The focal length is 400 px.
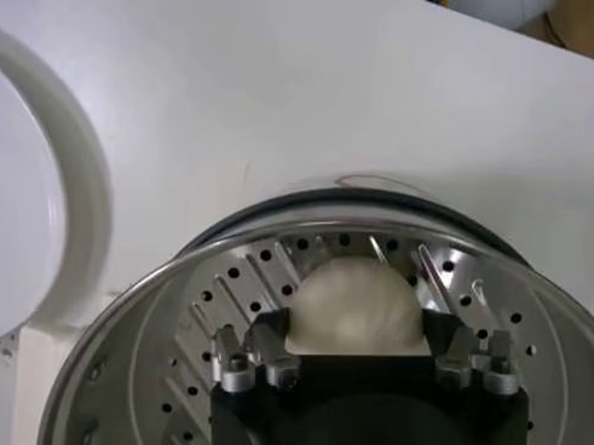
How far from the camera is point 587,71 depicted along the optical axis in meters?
0.323

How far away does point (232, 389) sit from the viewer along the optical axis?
0.146m

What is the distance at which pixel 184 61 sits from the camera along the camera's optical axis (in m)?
0.362

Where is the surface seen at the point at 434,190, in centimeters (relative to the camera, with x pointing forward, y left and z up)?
(36.1, -13.0, 3.0)

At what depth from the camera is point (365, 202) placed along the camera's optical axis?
19.5 cm

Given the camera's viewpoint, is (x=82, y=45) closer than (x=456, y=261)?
No

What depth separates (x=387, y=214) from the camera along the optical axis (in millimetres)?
171

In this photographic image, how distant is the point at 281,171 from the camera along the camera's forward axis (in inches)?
14.76

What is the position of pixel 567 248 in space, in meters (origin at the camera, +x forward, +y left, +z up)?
(0.356, -0.262, -0.025)

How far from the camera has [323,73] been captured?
0.350 m

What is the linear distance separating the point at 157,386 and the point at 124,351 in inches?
1.42

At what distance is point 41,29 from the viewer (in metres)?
0.369

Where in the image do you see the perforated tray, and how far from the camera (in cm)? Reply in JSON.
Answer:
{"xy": [236, 290], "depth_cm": 24.7}

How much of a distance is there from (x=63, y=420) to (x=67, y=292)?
266 millimetres

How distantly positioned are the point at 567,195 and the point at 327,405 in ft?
1.097

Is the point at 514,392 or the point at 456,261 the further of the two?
the point at 456,261

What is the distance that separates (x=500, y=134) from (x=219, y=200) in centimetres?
26.8

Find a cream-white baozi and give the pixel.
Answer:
[353,308]

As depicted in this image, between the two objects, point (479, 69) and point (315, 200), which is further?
point (479, 69)
